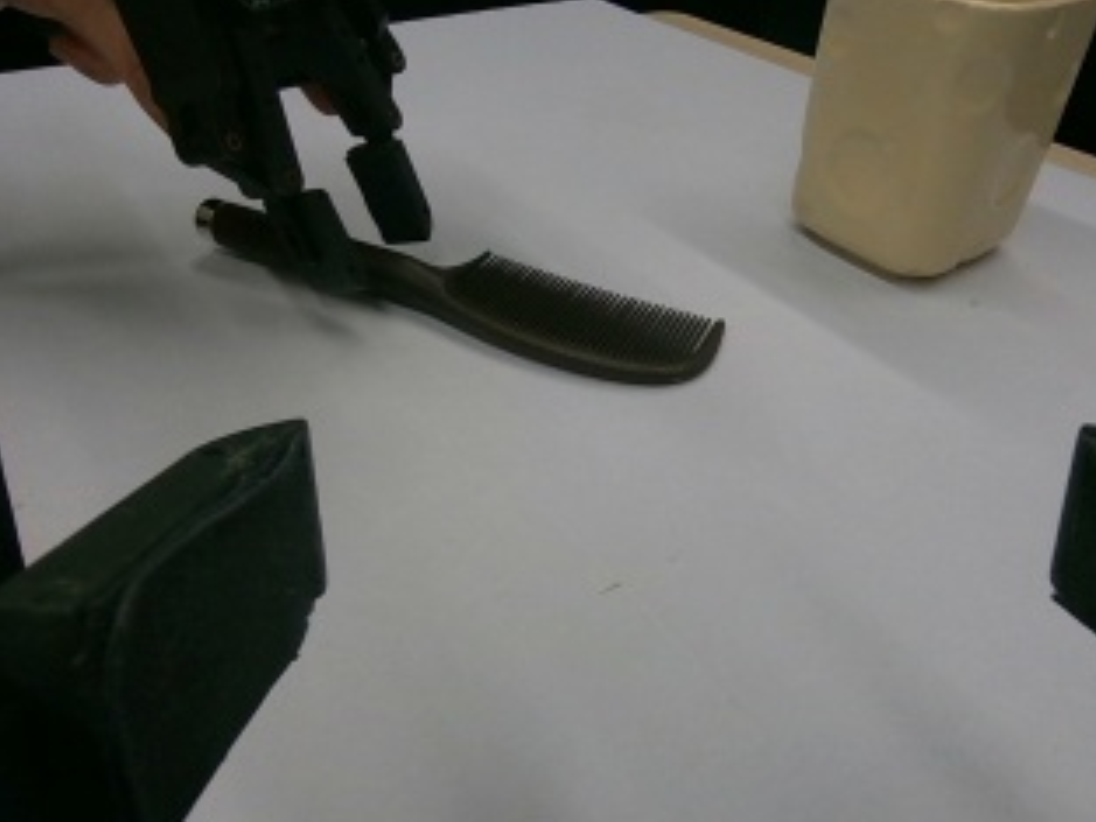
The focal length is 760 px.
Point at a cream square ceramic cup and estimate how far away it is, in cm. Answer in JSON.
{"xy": [950, 57], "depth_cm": 26.3}
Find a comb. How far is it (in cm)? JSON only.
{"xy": [611, 337], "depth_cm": 27.3}
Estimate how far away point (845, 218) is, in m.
0.325
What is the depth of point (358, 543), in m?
0.207
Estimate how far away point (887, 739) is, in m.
0.170
